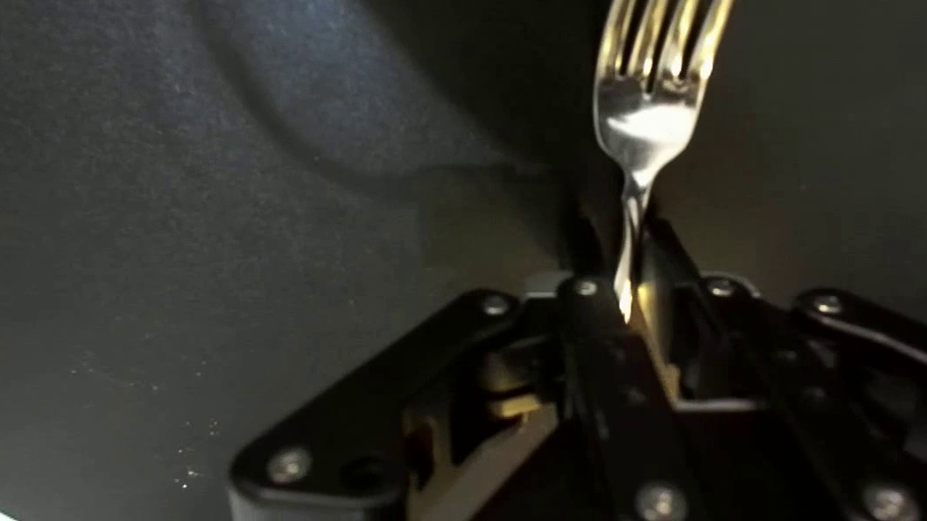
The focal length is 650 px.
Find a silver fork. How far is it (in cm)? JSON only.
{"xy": [649, 89], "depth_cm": 14.9}
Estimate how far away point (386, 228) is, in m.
0.17
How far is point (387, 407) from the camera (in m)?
0.09
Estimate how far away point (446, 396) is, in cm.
10.2
